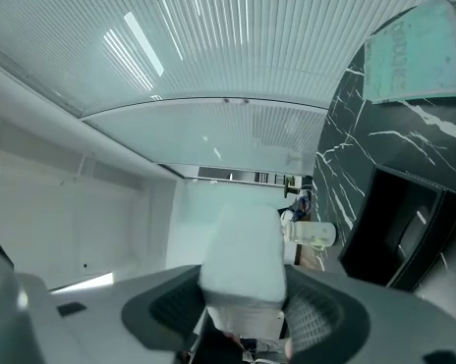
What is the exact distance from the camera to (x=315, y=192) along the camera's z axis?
605mm

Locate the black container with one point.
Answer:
[403,229]

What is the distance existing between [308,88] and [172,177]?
273.3 centimetres

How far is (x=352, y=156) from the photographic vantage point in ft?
1.157

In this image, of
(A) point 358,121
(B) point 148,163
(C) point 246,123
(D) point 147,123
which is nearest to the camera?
(A) point 358,121

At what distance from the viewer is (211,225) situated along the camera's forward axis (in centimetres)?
268.0

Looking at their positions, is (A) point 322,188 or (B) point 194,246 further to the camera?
(B) point 194,246

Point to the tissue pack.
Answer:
(242, 251)

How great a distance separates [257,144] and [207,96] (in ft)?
1.798

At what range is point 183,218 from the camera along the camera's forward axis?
9.143ft

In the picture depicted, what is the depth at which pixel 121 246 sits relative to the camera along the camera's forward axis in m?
2.556

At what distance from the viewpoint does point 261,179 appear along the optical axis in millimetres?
2969

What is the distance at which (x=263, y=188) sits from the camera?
8.887 ft

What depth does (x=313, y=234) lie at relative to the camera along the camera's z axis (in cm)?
39.0

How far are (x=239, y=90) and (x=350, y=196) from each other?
62.5cm

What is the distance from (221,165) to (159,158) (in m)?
0.785

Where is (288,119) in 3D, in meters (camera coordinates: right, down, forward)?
(0.332, -0.352, 0.758)

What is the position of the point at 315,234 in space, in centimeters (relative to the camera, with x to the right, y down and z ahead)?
(26.9, 16.2, 38.8)

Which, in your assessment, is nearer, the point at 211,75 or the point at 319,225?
the point at 319,225
